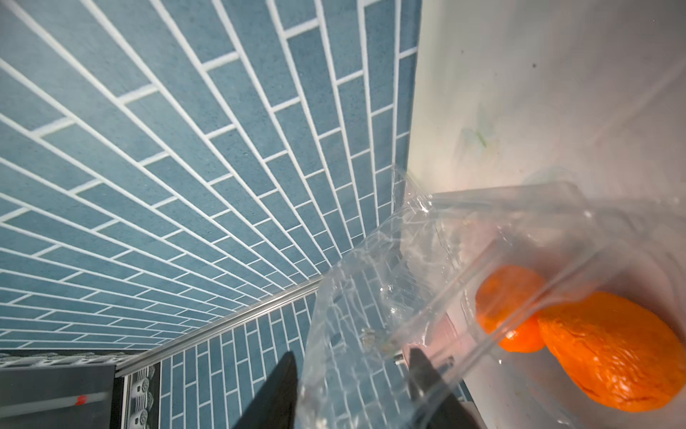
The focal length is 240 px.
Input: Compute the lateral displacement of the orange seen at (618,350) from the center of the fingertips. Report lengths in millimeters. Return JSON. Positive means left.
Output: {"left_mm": -129}
